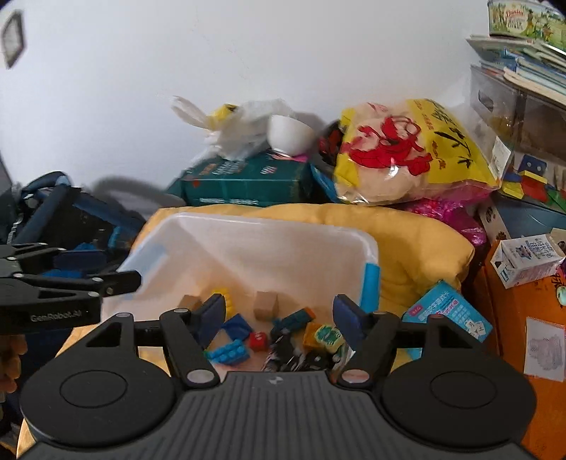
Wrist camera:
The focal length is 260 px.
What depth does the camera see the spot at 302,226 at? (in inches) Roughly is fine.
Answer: 12 in.
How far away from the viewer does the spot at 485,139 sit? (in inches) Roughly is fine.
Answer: 12 in.
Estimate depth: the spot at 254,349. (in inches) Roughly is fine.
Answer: 13 in.
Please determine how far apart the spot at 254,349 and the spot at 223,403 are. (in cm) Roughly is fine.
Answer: 30 cm.
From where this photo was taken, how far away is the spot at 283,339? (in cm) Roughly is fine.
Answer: 32 cm.
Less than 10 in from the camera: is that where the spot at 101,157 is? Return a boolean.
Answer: False
